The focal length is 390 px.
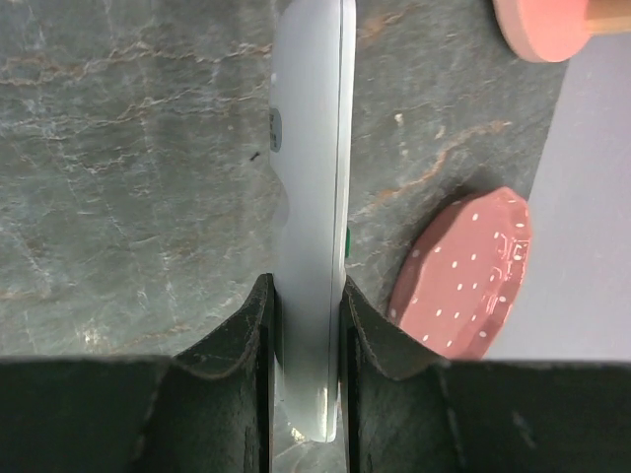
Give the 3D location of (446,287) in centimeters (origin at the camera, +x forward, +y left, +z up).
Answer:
(32.6, -11.2, -4.3)

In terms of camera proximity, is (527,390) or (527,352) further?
(527,352)

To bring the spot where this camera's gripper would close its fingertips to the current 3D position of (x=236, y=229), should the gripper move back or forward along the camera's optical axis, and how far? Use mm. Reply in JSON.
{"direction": "forward", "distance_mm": 44}

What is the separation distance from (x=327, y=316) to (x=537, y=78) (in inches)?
13.32

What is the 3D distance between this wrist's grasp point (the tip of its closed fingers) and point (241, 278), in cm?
6.6

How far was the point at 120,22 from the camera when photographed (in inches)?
5.36

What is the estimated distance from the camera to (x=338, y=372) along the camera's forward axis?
11.8 centimetres

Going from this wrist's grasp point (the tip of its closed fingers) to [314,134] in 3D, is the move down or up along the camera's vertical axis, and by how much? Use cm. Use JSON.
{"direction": "up", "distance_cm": 4.4}

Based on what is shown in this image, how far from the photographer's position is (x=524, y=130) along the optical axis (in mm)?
351

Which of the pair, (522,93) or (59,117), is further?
(522,93)

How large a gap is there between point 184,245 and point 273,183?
54 millimetres

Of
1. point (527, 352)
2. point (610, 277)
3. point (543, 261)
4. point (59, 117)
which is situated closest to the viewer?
point (59, 117)

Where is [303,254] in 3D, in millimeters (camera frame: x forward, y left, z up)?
(107, 3, -5)

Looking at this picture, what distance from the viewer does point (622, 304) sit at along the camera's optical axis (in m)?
0.384

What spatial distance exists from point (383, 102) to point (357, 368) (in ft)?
0.601

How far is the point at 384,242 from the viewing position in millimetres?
272

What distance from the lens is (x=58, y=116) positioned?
0.134 metres

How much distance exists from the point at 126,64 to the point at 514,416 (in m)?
0.160

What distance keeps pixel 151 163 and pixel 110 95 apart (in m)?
0.029

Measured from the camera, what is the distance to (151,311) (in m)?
0.178

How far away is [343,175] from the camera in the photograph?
10.0 centimetres

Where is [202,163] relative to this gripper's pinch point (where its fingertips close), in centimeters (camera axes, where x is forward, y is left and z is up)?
(2.2, 4.7, 5.1)

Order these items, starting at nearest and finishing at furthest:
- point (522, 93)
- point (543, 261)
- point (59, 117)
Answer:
1. point (59, 117)
2. point (522, 93)
3. point (543, 261)

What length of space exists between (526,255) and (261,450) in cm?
37.9

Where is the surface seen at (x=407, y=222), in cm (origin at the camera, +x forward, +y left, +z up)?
(28.2, -6.8, 1.1)

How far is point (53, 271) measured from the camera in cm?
14.8

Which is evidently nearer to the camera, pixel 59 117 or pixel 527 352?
pixel 59 117
